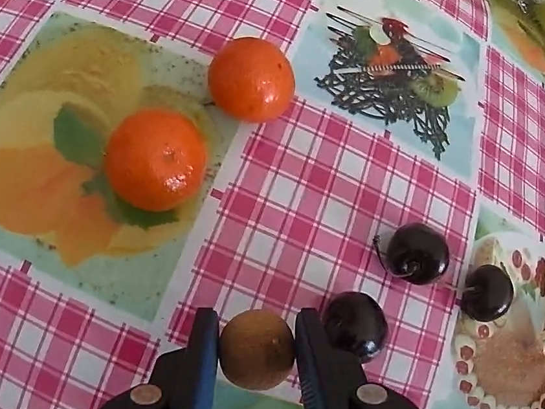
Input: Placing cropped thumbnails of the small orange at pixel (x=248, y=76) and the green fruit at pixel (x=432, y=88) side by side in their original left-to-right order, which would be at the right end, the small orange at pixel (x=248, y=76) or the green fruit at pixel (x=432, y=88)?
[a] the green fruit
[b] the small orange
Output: a
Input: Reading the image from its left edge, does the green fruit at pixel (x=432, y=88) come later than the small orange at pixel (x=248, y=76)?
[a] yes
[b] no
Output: a
